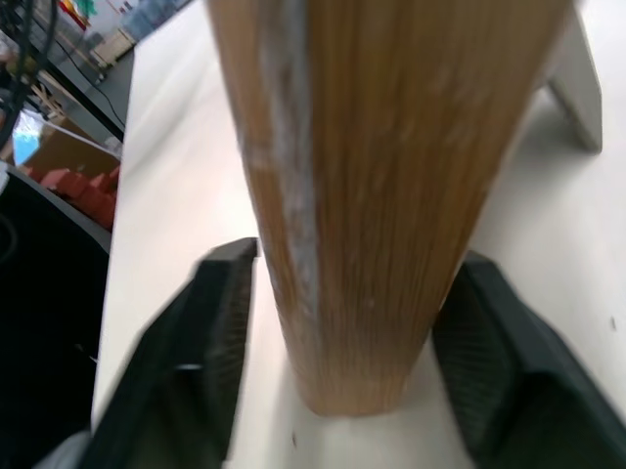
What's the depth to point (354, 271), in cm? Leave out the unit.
6.0
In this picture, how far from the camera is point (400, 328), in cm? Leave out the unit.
7.1
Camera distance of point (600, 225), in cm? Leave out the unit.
11.1
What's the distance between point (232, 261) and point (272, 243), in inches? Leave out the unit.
0.6
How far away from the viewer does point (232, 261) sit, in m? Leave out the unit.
0.076
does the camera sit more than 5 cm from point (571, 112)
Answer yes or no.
yes
